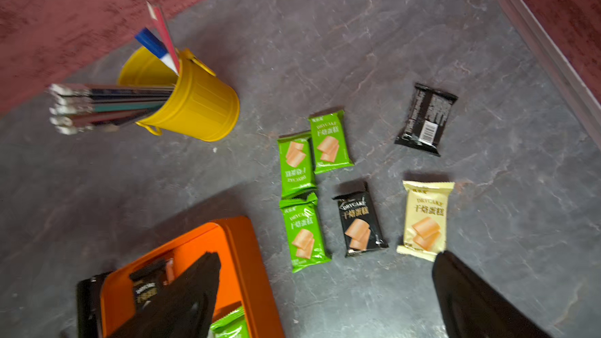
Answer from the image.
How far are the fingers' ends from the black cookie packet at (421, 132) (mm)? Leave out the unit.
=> 227
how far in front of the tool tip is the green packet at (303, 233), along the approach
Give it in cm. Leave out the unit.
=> 14.4
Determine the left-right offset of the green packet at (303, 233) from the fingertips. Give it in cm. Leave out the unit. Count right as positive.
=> -2.6
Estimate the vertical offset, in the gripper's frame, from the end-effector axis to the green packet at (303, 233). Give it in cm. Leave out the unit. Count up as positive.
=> -14.2
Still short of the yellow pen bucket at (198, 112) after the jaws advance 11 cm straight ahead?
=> Yes.
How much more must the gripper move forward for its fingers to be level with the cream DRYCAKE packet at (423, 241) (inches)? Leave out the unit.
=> 4.6
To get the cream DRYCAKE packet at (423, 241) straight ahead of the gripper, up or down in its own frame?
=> down
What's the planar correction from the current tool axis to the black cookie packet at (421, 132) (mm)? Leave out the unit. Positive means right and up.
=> (118, -34)
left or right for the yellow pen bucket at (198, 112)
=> left
